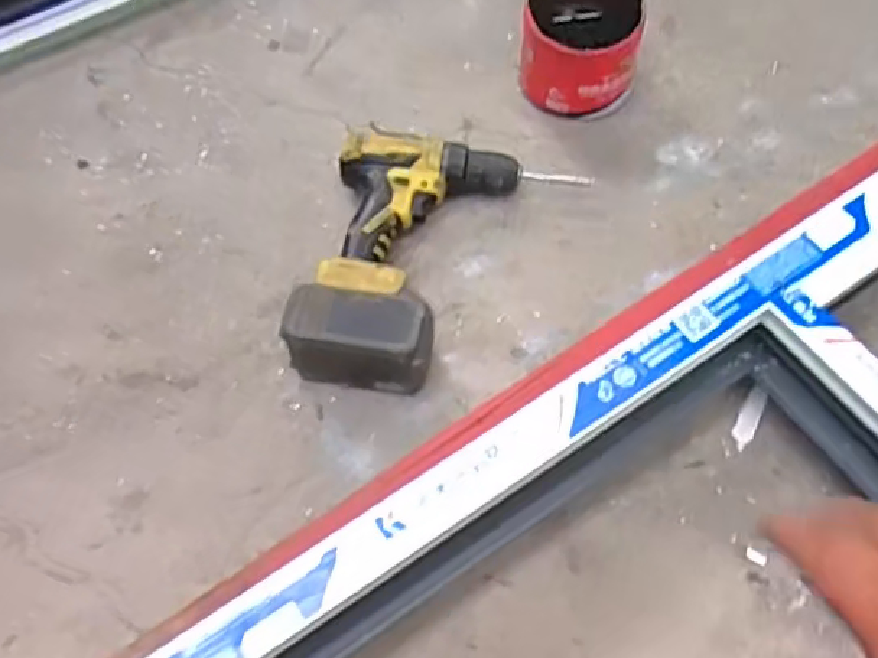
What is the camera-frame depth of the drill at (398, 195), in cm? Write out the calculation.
Edges: (469, 145), (382, 392)
True span across the view: about 21.3 cm
Span in pixels = sqrt((469 - 382)^2 + (392 - 145)^2) = 262 px
Focal length: about 830 px
Depth = focal length * true span / span in pixels = 830 * 21.3 / 262 = 67.5 cm
